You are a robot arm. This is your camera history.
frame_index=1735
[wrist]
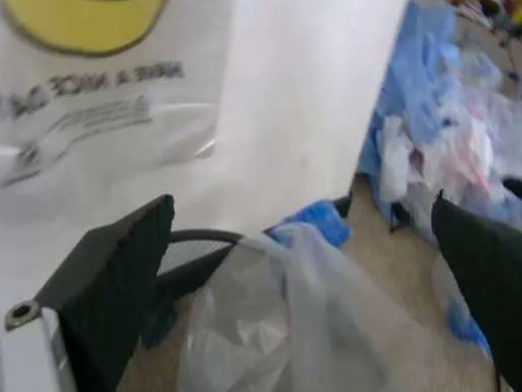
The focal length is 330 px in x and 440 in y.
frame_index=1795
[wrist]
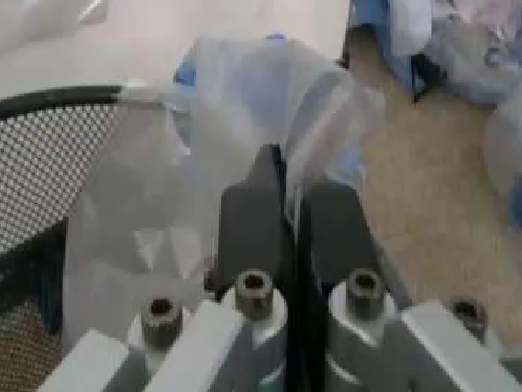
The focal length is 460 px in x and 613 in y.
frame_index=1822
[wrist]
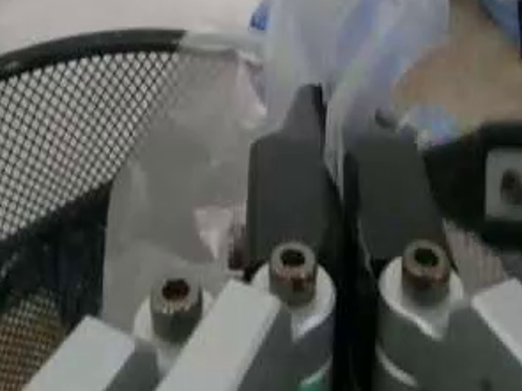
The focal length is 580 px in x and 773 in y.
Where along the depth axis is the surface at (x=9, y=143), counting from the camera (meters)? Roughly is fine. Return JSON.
{"answer_m": 0.42}
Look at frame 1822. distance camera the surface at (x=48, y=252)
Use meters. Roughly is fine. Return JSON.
{"answer_m": 0.47}
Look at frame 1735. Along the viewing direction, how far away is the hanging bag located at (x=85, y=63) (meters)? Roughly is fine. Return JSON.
{"answer_m": 0.30}
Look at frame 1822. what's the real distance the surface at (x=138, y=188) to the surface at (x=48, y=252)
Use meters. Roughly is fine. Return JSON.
{"answer_m": 0.28}
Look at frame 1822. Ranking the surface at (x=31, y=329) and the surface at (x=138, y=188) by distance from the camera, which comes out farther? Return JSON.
{"answer": "surface at (x=31, y=329)"}
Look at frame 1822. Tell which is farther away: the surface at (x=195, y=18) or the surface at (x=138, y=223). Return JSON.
{"answer": "surface at (x=195, y=18)"}
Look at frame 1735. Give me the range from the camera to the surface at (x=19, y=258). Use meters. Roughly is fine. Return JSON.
{"answer_m": 0.38}
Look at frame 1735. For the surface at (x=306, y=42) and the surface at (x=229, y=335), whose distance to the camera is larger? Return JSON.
{"answer": "surface at (x=306, y=42)"}
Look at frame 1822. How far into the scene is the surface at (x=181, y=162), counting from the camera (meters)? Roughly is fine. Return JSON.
{"answer_m": 0.22}
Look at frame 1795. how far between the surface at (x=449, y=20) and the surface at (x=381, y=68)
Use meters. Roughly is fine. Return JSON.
{"answer_m": 0.12}
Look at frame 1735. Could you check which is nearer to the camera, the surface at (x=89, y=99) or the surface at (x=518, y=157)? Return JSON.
{"answer": "surface at (x=89, y=99)"}
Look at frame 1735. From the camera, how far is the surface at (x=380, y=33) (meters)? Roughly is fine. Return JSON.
{"answer_m": 0.59}
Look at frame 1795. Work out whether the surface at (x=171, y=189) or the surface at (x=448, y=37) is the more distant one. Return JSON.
{"answer": "surface at (x=448, y=37)"}
